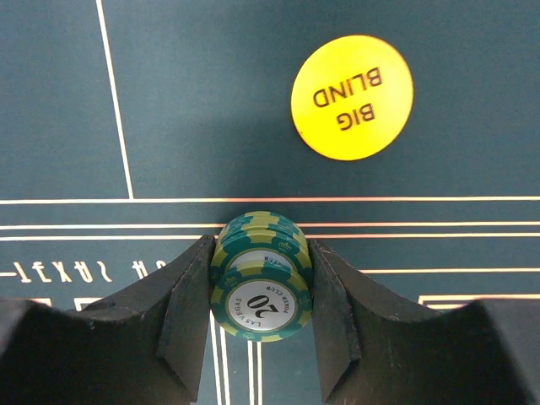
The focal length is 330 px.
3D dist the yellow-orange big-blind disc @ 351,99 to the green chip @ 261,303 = 89 millimetres
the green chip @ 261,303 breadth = 38 millimetres
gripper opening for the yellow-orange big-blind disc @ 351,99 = 50 millimetres
